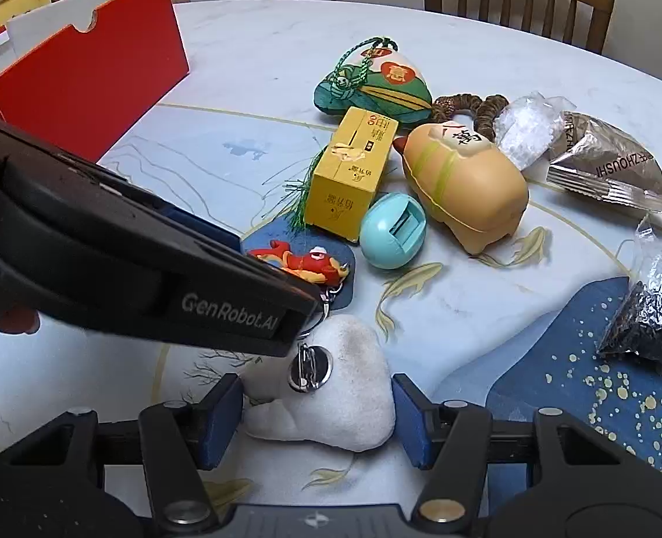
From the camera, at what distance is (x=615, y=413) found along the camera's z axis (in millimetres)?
151

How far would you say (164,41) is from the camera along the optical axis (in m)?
0.33

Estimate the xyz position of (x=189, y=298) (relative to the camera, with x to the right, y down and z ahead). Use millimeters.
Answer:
(-28, 6, 83)

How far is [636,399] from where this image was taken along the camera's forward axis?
0.15 metres

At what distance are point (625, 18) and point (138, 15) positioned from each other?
3.595 ft

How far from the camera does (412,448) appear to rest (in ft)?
0.35

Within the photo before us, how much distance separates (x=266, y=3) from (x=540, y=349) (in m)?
0.57

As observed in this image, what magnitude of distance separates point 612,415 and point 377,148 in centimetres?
17.2

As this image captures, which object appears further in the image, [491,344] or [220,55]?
[220,55]

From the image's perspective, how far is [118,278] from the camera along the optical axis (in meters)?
0.07

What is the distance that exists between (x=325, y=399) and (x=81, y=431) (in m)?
0.07

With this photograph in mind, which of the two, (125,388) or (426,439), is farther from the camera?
(125,388)

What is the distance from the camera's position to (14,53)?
0.40 meters

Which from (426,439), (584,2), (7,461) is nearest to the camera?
(7,461)

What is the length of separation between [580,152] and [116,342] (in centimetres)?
26.4

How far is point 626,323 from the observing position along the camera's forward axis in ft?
0.52

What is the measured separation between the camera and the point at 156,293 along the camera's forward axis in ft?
0.25

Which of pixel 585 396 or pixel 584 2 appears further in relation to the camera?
pixel 584 2

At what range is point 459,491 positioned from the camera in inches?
2.41

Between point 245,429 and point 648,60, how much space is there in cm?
123.6

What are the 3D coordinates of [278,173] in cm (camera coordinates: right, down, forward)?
(-3.2, -5.9, 26.3)

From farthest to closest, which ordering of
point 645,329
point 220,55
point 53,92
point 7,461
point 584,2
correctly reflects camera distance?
point 584,2
point 220,55
point 53,92
point 645,329
point 7,461

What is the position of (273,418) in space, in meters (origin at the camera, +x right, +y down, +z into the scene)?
(-0.018, 0.047, 0.132)
